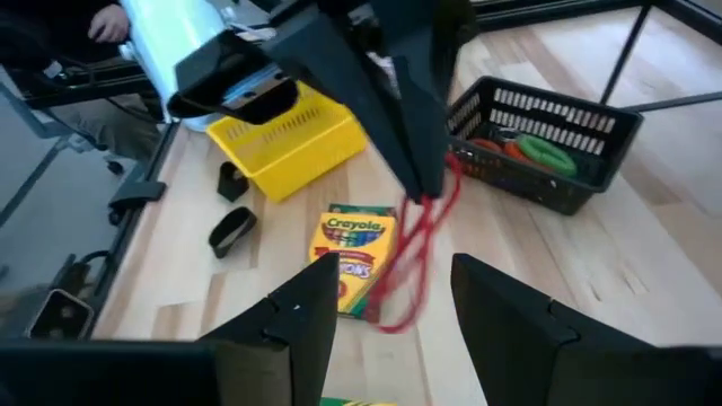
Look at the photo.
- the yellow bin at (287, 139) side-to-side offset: left by 0.101 meters
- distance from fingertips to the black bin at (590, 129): 0.335 meters
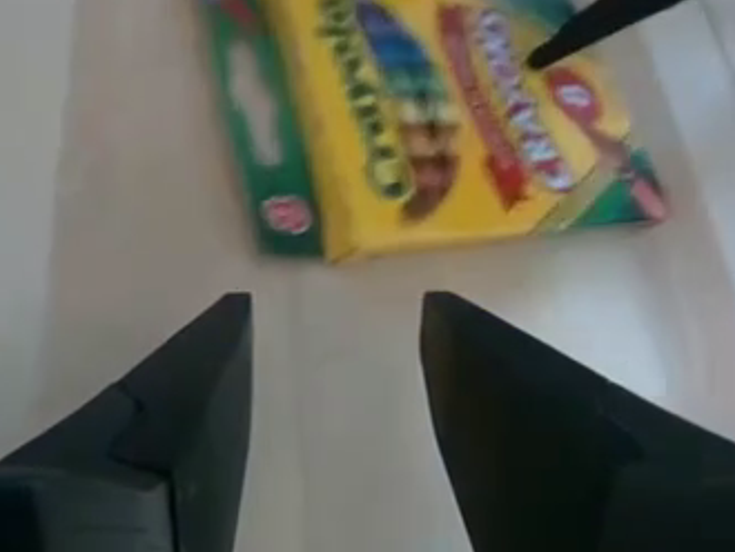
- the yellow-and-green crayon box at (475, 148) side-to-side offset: right by 0.033 meters
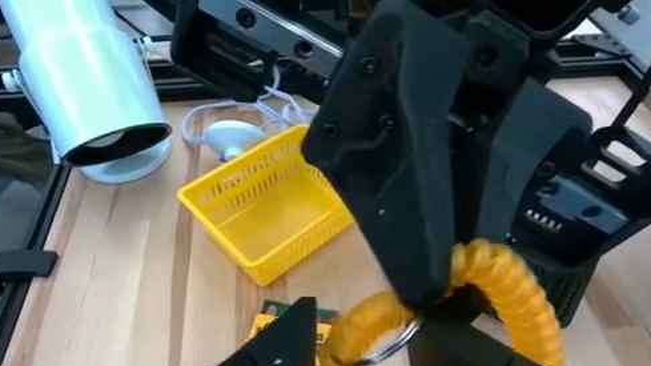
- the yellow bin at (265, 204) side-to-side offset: left by 0.068 meters
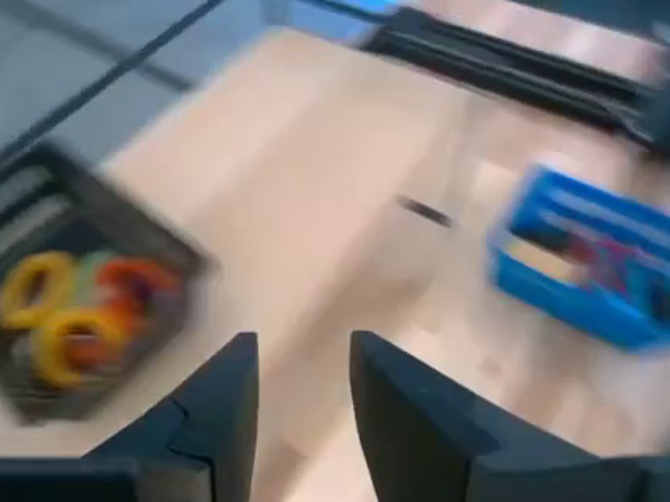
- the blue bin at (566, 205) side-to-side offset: right by 0.264 meters
